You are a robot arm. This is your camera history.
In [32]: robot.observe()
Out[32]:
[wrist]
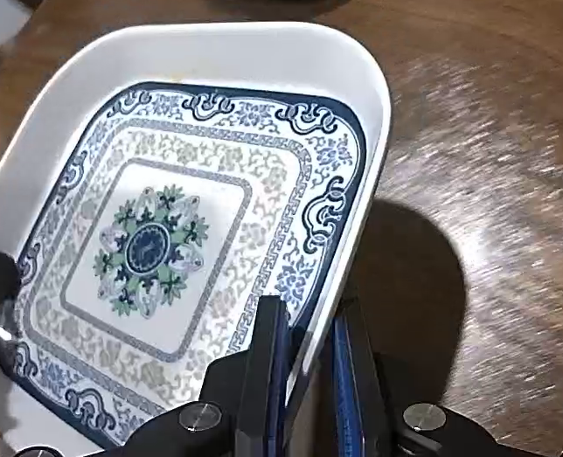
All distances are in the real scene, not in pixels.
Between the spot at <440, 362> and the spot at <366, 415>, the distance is 10 cm.
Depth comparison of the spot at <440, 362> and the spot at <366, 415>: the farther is the spot at <440, 362>.
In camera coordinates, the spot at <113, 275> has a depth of 17 cm.
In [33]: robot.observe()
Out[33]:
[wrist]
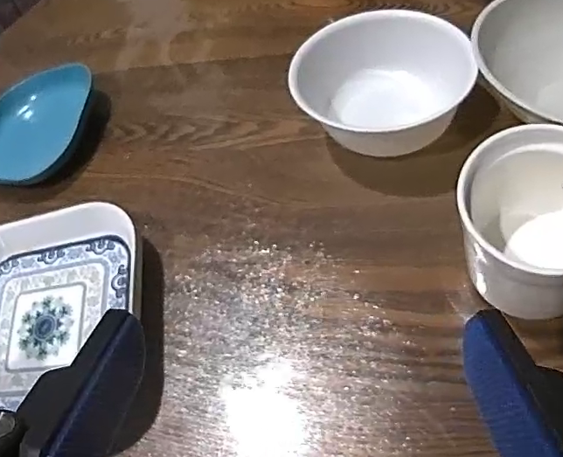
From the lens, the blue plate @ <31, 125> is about 43 cm away.
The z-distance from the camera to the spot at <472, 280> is 26 cm.
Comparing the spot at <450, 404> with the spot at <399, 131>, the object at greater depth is the spot at <399, 131>.
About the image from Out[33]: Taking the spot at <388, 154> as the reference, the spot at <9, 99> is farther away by 14 cm.
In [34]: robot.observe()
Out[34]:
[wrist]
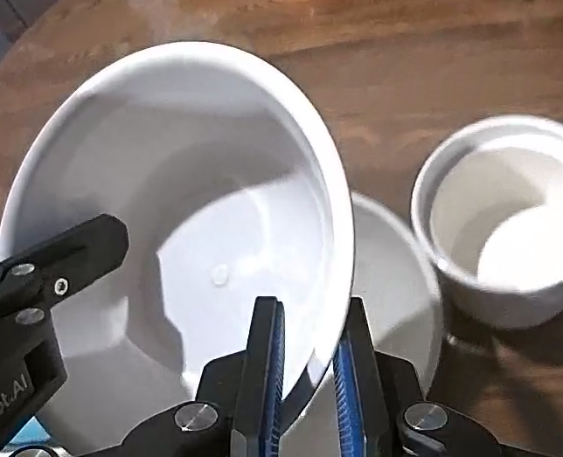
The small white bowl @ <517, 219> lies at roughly 24 cm from the camera.
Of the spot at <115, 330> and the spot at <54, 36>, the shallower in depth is the spot at <115, 330>.
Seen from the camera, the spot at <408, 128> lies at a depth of 31 cm.
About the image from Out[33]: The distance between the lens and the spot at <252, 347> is 27 cm.
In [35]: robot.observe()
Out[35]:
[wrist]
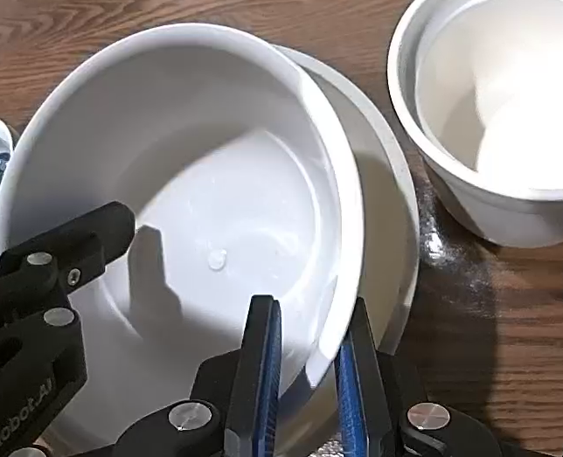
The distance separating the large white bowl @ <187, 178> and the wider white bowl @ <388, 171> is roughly 7 cm.
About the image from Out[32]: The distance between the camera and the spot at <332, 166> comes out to 15 cm.
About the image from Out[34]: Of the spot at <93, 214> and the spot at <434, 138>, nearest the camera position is the spot at <93, 214>.
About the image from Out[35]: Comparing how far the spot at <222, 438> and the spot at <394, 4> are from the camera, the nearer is the spot at <222, 438>.
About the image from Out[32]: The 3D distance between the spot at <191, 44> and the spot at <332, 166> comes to 7 cm.
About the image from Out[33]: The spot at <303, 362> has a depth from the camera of 26 cm.
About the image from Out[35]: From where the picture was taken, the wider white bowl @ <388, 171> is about 13 cm away.
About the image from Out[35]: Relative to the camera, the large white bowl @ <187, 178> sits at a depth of 17 cm.
